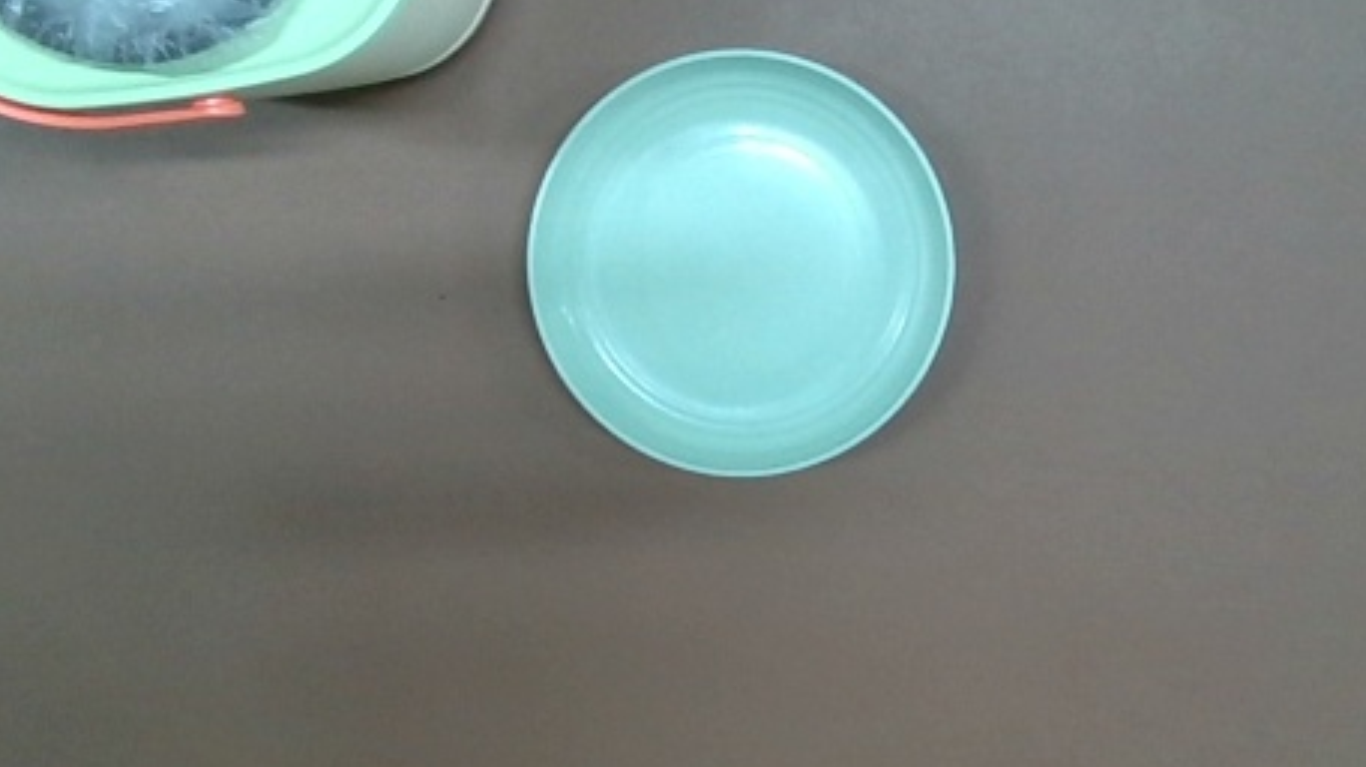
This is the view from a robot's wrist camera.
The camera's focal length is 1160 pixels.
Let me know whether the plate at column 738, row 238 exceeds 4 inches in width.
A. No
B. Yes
B
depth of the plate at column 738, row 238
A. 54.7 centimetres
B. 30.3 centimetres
A
